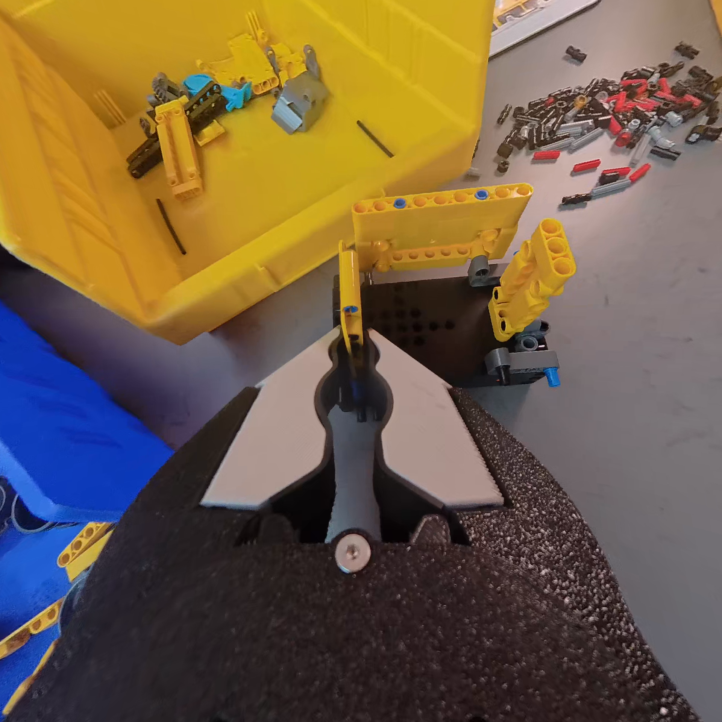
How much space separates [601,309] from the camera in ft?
0.568

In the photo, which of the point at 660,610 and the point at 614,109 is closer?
the point at 660,610

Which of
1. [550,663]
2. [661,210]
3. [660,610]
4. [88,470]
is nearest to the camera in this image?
[550,663]

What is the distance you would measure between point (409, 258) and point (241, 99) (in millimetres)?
236

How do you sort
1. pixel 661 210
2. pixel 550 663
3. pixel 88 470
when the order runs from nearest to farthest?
pixel 550 663 → pixel 88 470 → pixel 661 210

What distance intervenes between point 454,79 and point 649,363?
18.0cm

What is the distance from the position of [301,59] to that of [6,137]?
23.2 centimetres

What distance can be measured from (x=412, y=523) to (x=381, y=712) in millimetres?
36

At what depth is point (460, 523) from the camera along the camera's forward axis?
6.1 centimetres

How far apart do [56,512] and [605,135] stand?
1.123 ft

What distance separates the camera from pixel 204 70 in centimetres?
28.3

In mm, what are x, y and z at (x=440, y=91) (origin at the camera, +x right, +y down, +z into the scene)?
(44, -149, 168)

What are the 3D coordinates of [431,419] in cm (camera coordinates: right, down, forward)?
(2.0, 1.6, 8.5)

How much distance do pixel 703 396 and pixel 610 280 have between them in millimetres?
74

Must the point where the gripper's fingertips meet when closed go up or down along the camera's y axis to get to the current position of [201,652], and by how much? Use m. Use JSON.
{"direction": "down", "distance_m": 0.054}

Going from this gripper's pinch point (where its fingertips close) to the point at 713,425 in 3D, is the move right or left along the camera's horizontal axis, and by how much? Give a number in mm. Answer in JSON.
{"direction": "right", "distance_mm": 171}

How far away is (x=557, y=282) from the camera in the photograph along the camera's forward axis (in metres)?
0.099

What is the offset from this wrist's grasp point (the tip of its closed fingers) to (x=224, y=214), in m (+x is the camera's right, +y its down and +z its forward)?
(-0.105, -0.098, 0.080)

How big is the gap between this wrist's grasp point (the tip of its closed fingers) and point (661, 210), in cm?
20.6

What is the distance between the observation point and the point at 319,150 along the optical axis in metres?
0.241

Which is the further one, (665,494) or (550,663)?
(665,494)

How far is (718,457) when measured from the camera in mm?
142

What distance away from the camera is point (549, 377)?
0.136m

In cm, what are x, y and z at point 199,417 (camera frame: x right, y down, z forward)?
(-9.8, 3.4, 18.5)

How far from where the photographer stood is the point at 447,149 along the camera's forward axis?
16.3cm

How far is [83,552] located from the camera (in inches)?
6.24
